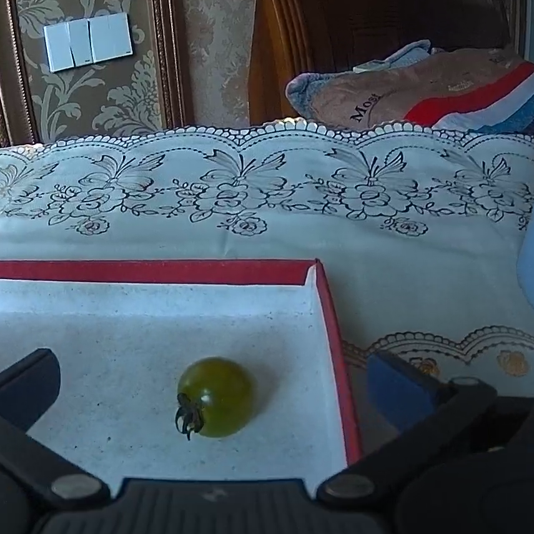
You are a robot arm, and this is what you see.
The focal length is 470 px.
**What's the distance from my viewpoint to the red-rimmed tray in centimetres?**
18.6

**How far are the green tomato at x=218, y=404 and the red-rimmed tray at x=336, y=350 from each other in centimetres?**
5.4

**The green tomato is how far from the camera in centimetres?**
17.3

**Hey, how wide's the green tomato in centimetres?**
3.1

